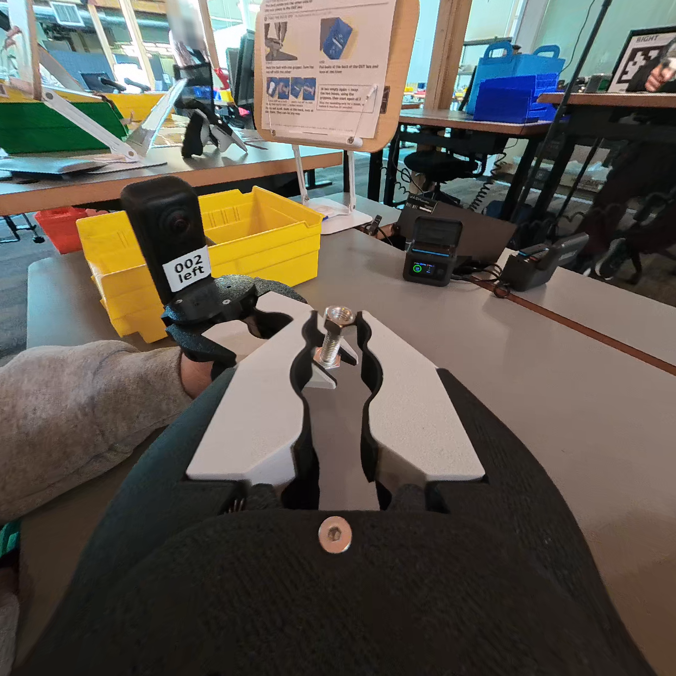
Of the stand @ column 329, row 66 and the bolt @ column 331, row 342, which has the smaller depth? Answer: bolt
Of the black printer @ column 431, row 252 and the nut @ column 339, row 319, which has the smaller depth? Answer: nut
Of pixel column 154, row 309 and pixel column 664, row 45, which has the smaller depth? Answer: pixel column 154, row 309
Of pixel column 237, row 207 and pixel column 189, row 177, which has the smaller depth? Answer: pixel column 237, row 207
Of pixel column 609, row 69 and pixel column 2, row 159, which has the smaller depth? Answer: pixel column 2, row 159
